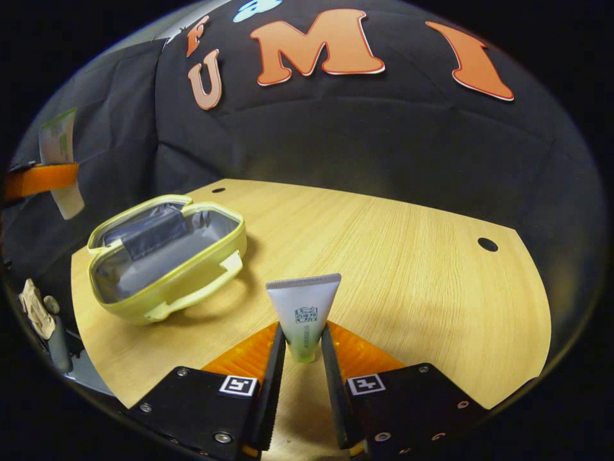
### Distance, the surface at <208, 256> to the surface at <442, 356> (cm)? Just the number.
32.6

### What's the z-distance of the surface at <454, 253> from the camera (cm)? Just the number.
31.5

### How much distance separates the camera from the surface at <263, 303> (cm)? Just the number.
25.7

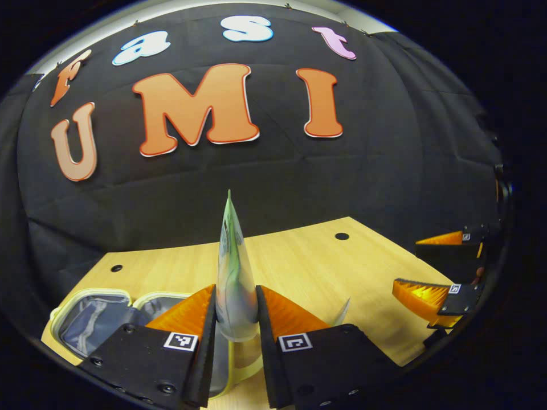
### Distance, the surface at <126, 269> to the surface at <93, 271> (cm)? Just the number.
17.9

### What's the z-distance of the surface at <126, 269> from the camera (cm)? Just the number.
46.3

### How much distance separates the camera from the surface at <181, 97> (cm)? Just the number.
42.1

